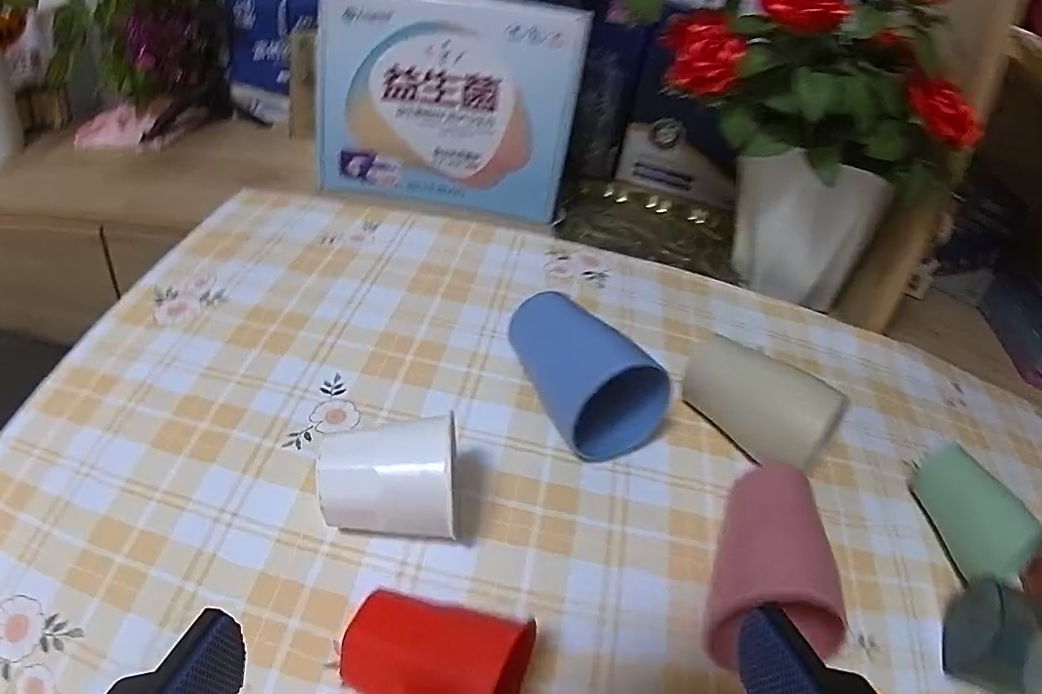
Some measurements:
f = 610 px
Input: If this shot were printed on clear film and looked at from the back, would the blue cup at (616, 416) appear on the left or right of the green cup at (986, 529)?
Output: right
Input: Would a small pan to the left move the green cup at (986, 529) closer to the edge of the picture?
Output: yes
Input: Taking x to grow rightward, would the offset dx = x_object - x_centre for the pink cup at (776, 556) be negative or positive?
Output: positive
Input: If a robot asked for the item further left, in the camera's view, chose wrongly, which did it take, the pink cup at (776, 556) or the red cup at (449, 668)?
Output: the pink cup
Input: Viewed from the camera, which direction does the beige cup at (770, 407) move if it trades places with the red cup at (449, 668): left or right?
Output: left
